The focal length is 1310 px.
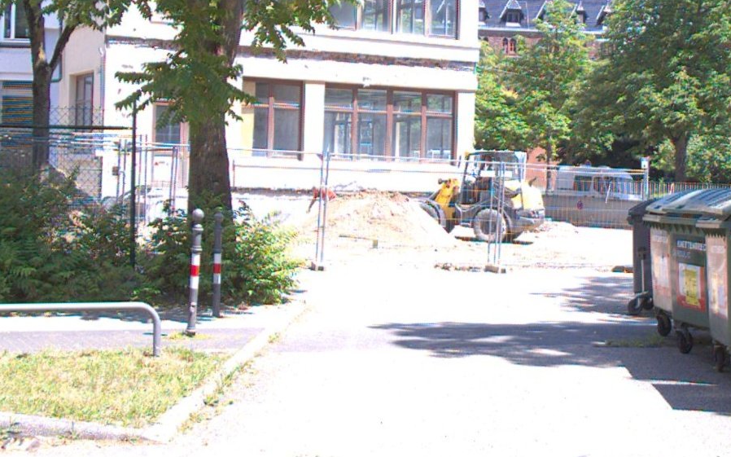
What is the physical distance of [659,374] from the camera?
10.4 meters

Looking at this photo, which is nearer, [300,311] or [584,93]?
[300,311]

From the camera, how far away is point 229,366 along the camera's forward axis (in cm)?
1004

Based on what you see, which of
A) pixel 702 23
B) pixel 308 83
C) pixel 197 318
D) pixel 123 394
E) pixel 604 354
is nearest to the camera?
pixel 123 394

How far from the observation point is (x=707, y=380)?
1024 centimetres

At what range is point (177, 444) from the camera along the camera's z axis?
7261 mm

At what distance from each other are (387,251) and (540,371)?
61.9ft

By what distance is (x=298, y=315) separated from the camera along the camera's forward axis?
563 inches

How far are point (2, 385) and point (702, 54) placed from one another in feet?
162

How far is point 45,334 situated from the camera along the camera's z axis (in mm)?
11924

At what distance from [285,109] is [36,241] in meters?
30.0

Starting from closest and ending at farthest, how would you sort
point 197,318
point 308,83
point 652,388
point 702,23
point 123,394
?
point 123,394 < point 652,388 < point 197,318 < point 308,83 < point 702,23

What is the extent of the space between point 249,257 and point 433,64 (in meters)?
31.3

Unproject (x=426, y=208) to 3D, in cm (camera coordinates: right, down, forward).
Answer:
(175, -56, 3711)

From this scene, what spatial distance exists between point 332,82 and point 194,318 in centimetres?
3305

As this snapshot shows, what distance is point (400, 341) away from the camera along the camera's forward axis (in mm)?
12318

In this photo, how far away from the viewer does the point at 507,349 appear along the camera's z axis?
39.0ft

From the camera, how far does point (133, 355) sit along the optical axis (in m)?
10.4

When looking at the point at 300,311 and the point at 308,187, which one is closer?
the point at 300,311

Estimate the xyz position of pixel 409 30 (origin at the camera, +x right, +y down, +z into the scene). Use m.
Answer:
(1.70, -7.28, 50.56)

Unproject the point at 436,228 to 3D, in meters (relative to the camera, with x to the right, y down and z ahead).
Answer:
(1.87, 0.00, 34.45)

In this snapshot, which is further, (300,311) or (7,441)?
(300,311)

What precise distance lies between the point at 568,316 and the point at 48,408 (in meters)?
9.17
